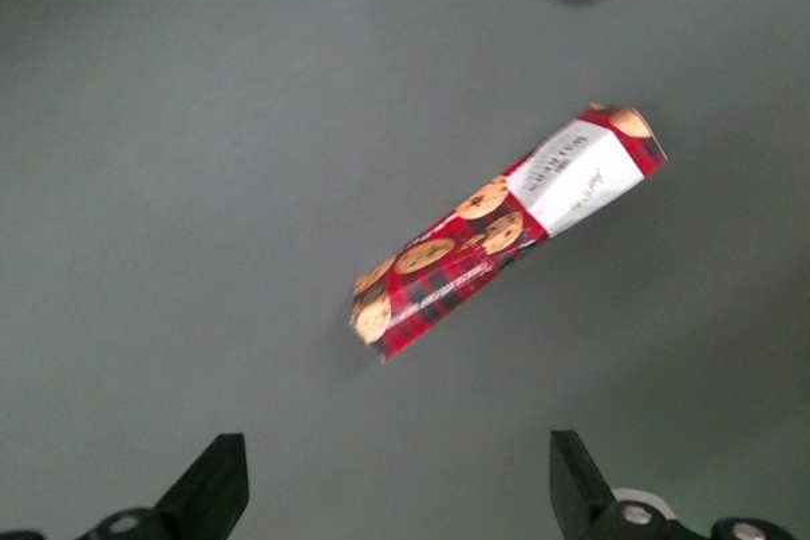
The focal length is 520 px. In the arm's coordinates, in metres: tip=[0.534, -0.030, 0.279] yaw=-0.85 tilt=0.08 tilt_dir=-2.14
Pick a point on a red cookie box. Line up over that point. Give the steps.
Red cookie box: pixel (605, 152)
Where the gripper would land: (406, 272)
Error right in the image ≈ 0.125 m
Error up in the image ≈ 0.082 m
Image right, in the arm's axes = (cos(yaw), sin(yaw)) = (cos(-0.85), sin(-0.85)) = (0.660, -0.751)
Image up, in the arm's axes = (-sin(yaw), cos(yaw)) = (0.751, 0.660)
Move = error right · image right + error up · image up = 0.125 · (0.660, -0.751) + 0.082 · (0.751, 0.660) = (0.144, -0.040) m
New position = tip + move = (0.534, -0.030) + (0.144, -0.040) = (0.678, -0.070) m
Distance to move = √(0.144² + (-0.040)²) = 0.149 m
Lined up before the move (within 0.02 m)? 0.149 ≥ 0.02, so no
